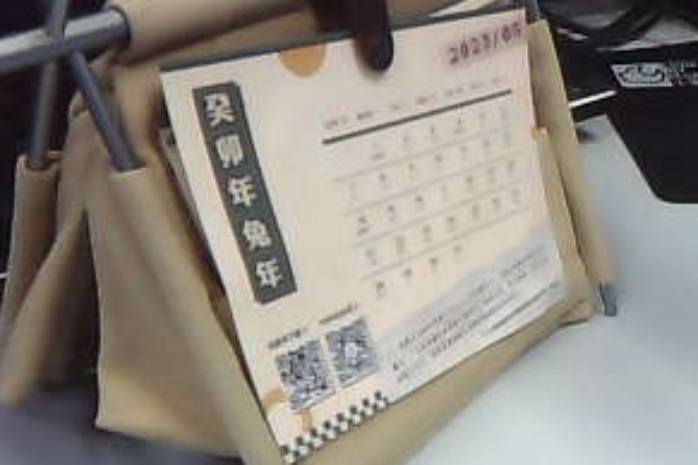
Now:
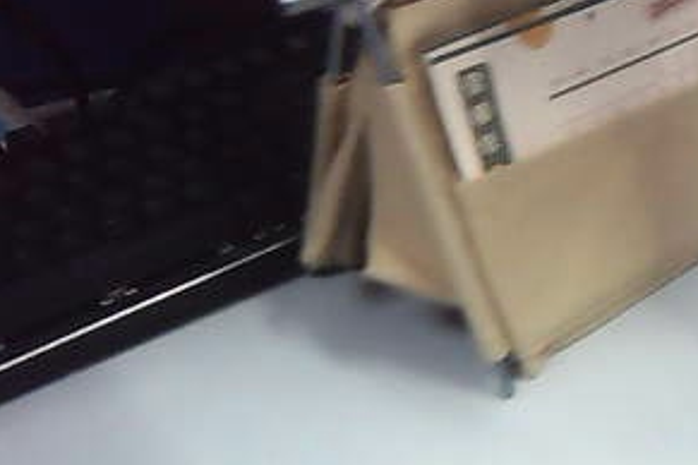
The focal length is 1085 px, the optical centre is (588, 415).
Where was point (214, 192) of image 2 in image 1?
hidden
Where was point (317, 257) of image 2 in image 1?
moved
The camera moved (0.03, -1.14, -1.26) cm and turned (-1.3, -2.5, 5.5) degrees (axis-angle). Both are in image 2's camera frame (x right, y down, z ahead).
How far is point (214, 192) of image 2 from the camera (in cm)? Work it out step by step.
In image 1: hidden, so can't triangulate
Estimated depth ≈ 48.0 cm
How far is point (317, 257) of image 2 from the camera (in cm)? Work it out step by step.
In image 1: it moved, so can't triangulate
Estimated depth ≈ 41.3 cm
